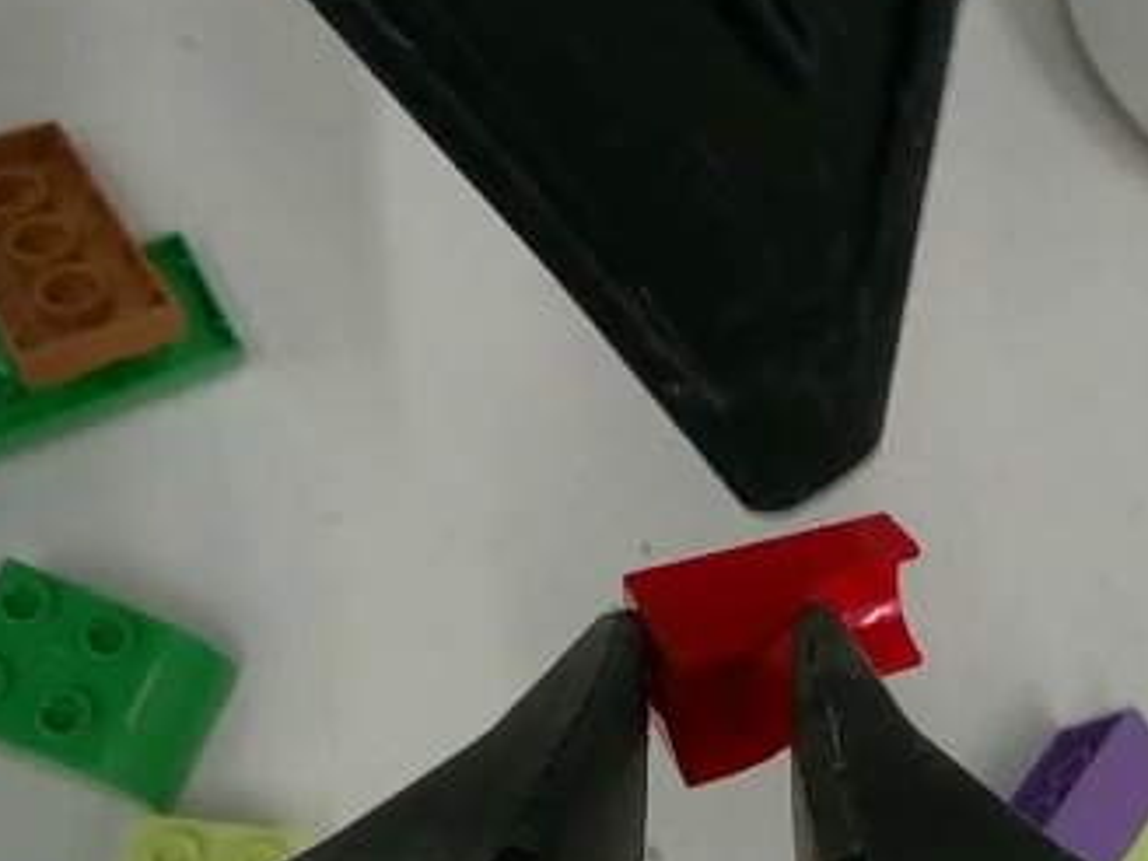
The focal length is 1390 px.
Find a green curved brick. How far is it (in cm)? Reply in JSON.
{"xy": [57, 673], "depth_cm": 25.6}
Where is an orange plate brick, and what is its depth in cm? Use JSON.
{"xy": [75, 299], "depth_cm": 28.7}
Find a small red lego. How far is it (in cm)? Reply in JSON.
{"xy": [719, 614], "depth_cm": 14.5}
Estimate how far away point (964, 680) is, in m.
0.352
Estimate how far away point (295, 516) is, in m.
0.302
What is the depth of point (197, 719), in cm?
27.0
